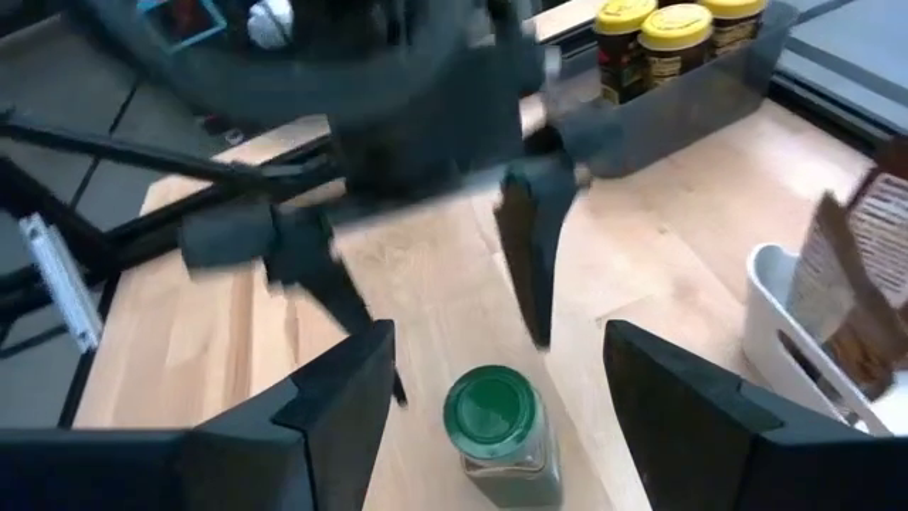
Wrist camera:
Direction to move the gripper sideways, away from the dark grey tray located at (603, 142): left.
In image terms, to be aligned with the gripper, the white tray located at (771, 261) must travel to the left.
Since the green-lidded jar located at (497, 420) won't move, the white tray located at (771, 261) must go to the left in the image to meet it.
